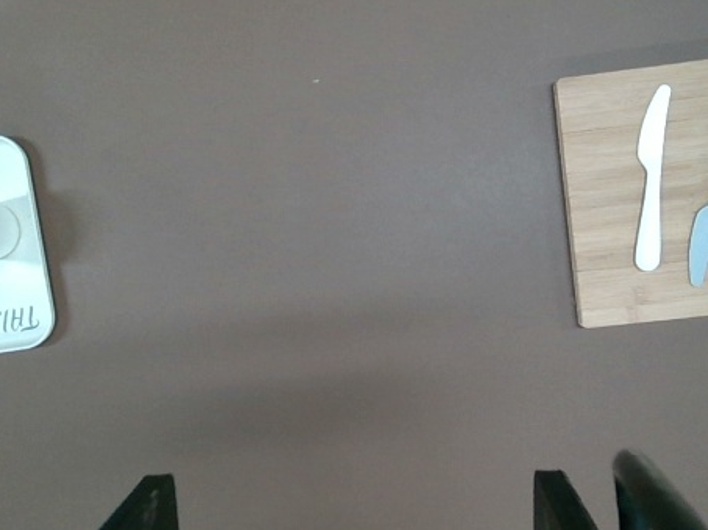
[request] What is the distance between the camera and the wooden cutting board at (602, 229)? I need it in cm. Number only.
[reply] 55.7
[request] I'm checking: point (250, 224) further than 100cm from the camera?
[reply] nope
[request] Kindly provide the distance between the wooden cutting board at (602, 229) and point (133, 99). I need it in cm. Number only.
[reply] 48.0
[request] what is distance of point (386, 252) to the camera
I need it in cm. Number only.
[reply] 59.7
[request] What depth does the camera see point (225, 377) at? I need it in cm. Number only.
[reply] 62.4
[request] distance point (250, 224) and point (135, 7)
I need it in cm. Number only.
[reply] 24.7
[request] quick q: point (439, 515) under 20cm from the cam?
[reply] nope
